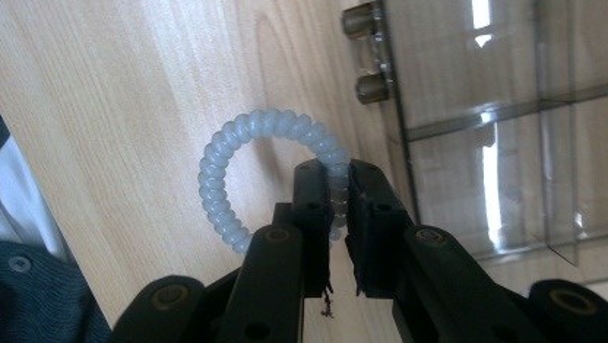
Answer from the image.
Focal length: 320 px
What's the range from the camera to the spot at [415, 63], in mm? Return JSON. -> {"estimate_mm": 134}
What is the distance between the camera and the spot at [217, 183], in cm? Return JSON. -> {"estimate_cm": 9.6}
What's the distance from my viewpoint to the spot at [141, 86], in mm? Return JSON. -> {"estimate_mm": 138}
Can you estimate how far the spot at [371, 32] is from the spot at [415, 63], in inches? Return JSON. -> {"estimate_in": 1.1}
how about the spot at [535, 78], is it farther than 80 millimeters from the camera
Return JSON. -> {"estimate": true}
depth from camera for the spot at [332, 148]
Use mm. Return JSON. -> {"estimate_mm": 96}
